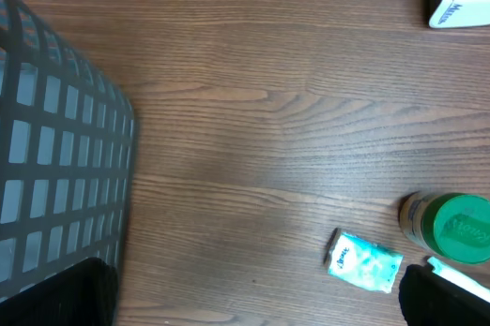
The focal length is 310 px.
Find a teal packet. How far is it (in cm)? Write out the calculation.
Location: (363, 263)
Opposite edges: (329, 249), (394, 276)
Size in pixels = sqrt((394 - 329)^2 + (276 - 249)^2) = 70 px
Physical size: about 7.7 cm
Depth = focal length * physical size / size in pixels = 310 * 7.7 / 70 = 34.1 cm
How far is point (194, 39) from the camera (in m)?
0.396
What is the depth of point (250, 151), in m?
0.385
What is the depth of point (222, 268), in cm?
38.4
